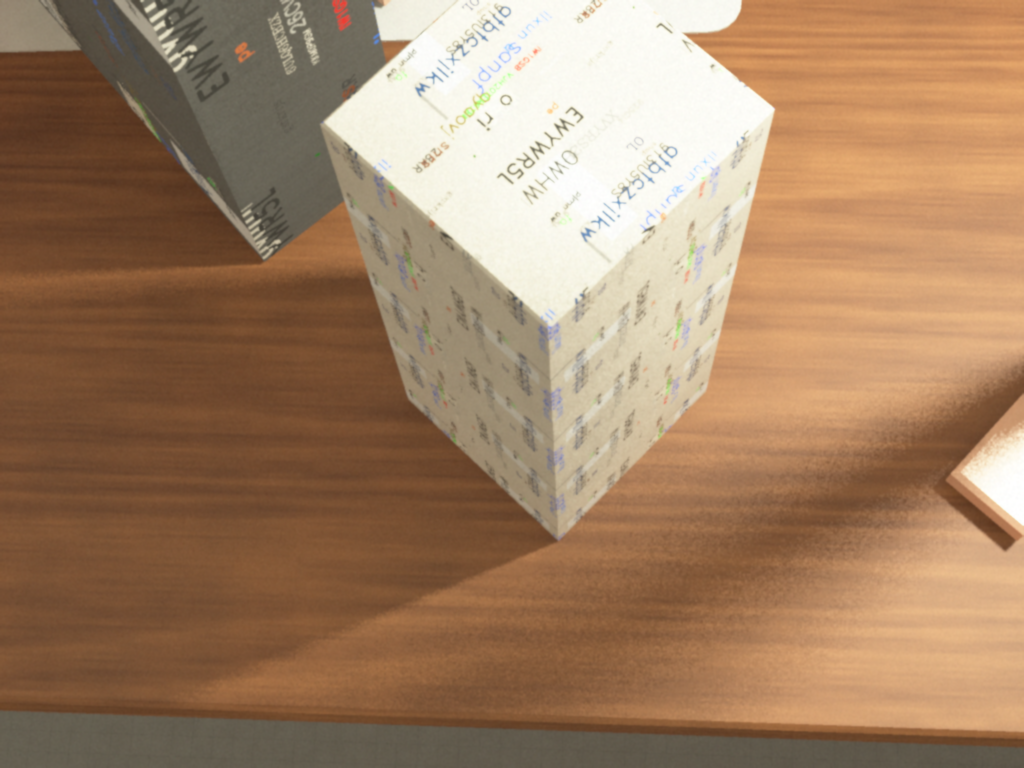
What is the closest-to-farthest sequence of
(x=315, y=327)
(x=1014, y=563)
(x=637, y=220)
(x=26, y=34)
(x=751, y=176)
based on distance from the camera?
(x=637, y=220) → (x=751, y=176) → (x=1014, y=563) → (x=315, y=327) → (x=26, y=34)

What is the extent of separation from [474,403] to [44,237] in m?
0.200

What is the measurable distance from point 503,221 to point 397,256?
57 millimetres

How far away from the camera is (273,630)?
53.8 centimetres

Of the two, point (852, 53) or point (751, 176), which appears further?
point (852, 53)

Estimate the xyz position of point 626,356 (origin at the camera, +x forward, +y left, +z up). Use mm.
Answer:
(425, -30, 7)

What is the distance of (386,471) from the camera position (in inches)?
21.77

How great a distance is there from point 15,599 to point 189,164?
159 millimetres

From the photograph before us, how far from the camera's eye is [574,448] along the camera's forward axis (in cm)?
45.7

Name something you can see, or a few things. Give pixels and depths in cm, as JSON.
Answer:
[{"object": "box", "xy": [551, 231], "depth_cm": 35.5}]

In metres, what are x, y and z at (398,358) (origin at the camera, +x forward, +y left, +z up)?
(0.515, 0.036, 0.008)

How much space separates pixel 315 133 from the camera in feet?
1.738

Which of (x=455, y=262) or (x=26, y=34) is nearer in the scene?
(x=455, y=262)

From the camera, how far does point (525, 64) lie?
368 mm

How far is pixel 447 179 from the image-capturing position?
36.0 cm

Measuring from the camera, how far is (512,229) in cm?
35.6

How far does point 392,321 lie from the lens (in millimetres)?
476

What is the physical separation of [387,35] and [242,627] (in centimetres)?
22.3
